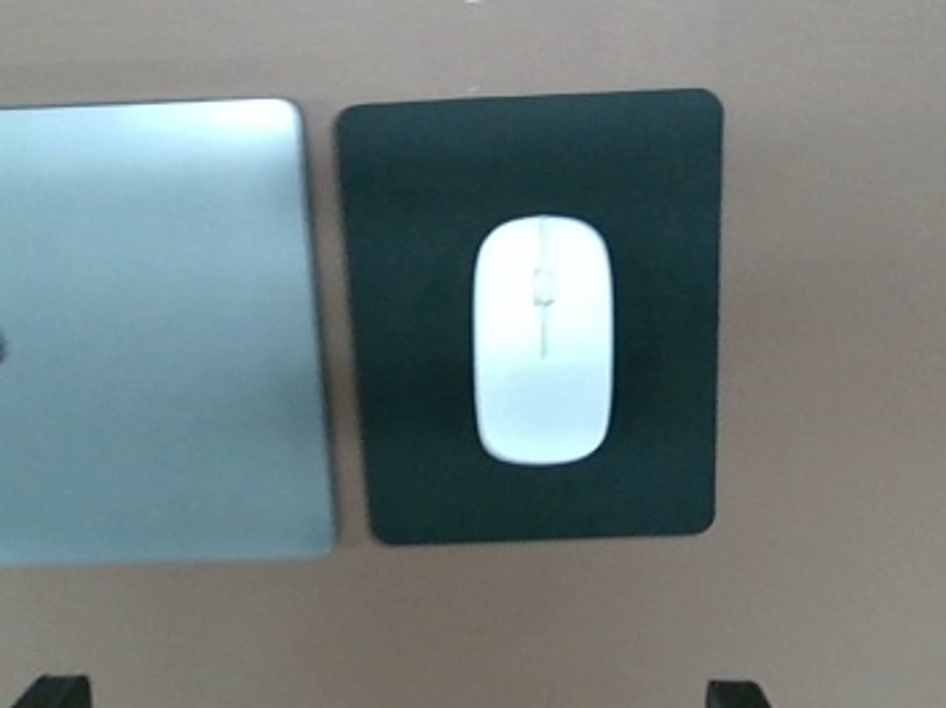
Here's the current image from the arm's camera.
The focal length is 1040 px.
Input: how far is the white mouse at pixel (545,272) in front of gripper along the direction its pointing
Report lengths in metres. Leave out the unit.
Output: 0.287
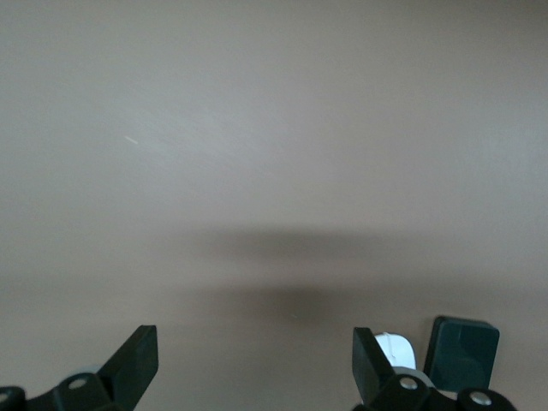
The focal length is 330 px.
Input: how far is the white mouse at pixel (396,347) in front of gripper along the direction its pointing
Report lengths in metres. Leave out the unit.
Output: 0.198
